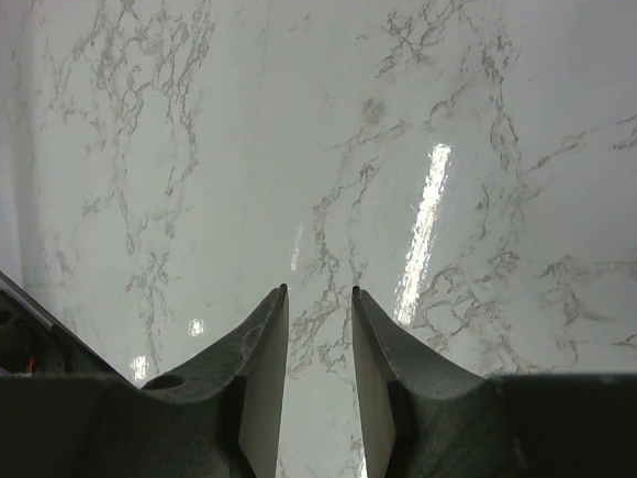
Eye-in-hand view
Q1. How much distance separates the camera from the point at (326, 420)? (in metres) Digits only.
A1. 0.266

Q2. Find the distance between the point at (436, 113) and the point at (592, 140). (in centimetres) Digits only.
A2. 6.5

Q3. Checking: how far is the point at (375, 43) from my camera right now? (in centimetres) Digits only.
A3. 21.2

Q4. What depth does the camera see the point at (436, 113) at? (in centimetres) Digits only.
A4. 19.9

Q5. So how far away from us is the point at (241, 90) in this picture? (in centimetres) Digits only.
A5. 27.0

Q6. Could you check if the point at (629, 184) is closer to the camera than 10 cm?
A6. No

